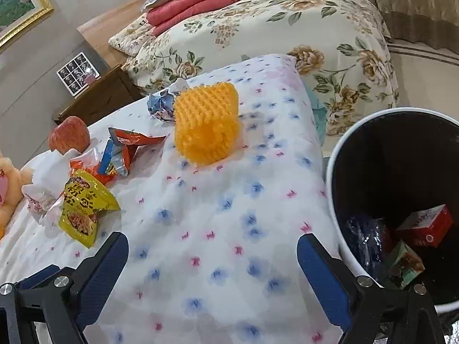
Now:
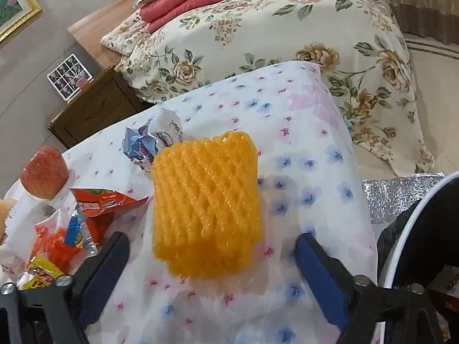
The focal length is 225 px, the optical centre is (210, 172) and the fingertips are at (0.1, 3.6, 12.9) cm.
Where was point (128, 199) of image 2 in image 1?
[150, 138]
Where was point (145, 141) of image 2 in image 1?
[165, 99]
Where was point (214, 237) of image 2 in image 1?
[212, 121]
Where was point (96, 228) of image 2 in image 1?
[128, 154]
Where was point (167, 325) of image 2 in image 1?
[178, 194]
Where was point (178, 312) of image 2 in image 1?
[186, 183]
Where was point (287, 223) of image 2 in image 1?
[257, 132]
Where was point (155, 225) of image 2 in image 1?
[177, 127]
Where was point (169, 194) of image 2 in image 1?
[187, 109]
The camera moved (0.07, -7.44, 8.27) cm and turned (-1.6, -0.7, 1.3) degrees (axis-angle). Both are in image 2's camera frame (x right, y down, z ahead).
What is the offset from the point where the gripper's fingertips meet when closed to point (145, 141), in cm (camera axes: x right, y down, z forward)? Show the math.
In image 1: (165, 99)
Lens distortion: too large to triangulate
Estimated depth ≈ 20.0 cm
Right of the camera ≈ -6.0 cm
Down from the camera ≈ -2.8 cm
From the fingertips = (right, down, depth) − fingertips = (-6.0, -2.8, 20.0) − (0.1, 3.6, 12.9) = (-6.1, -6.4, 7.1) cm
Between the fingers? no
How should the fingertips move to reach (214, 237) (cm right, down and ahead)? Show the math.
In image 1: (212, 121)
Lens distortion: small
Corrected for the turn = (212, 121) rotated by (1.6, 0.7, -1.3) degrees = (214, 114)
Shift in y = 114 − 237 = -123 px
Pixels from centre = 114 − 172 = -58 px
Depth = (focal length × move down − pixels from centre × move ahead) ÷ shift = (225 × (-7.44) − (-58) × 8.27) ÷ (-123) = (-1674 − (-479.66)) ÷ (-123) = -1194.34 ÷ (-123) = 9.7 cm
Right of the camera = (x − centre x) × depth ÷ focal length = (214 − 210) × 9.7 ÷ 225 = 0.2 cm
Down from the camera = (y − centre y) × depth ÷ focal length = (237 − 172) × 9.7 ÷ 225 = 2.8 cm
From the fingertips = (right, down, depth) − fingertips = (0.2, 2.8, 9.7) − (0.1, 3.6, 12.9) = (0.1, -0.8, -3.2) cm
Between the fingers? maybe
